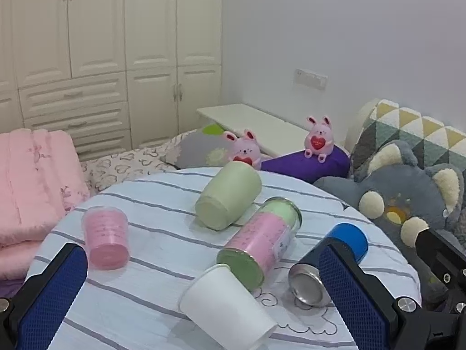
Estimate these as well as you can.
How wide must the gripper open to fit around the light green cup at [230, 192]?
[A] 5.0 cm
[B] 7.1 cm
[B] 7.1 cm
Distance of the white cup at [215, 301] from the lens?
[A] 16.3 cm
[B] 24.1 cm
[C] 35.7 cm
[B] 24.1 cm
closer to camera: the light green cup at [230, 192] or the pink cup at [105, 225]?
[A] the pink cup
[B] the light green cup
[A] the pink cup
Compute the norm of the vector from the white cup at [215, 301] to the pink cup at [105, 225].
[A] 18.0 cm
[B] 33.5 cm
[A] 18.0 cm
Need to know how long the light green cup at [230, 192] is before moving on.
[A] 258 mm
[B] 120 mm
[B] 120 mm
